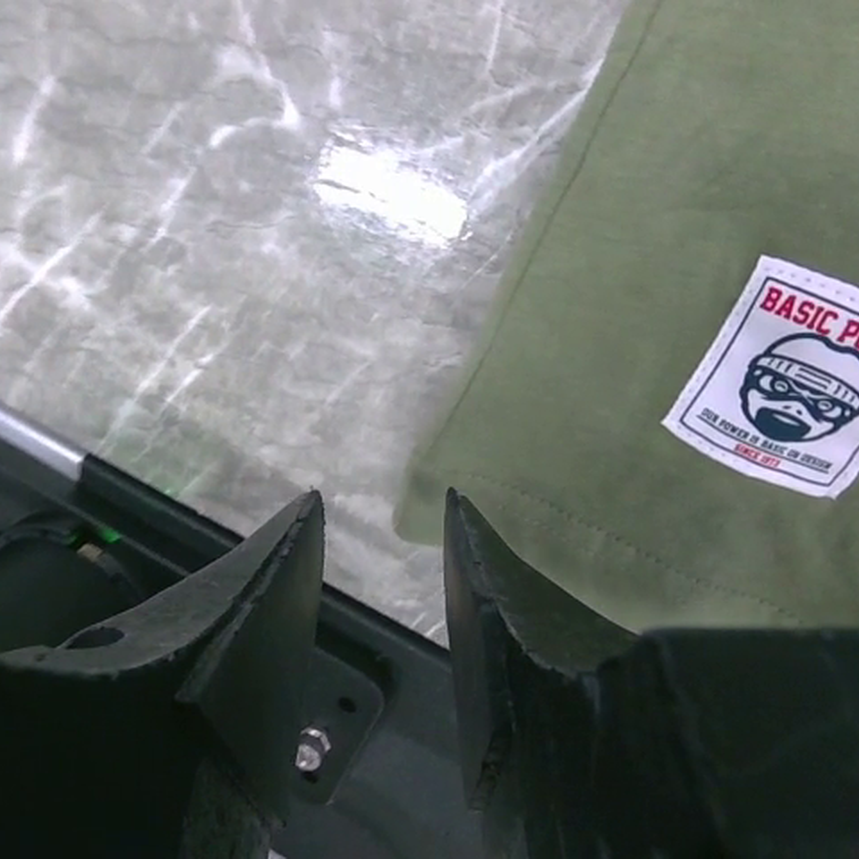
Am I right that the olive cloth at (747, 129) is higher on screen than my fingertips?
yes
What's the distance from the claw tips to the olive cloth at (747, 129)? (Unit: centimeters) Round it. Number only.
10
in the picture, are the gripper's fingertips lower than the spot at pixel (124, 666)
no
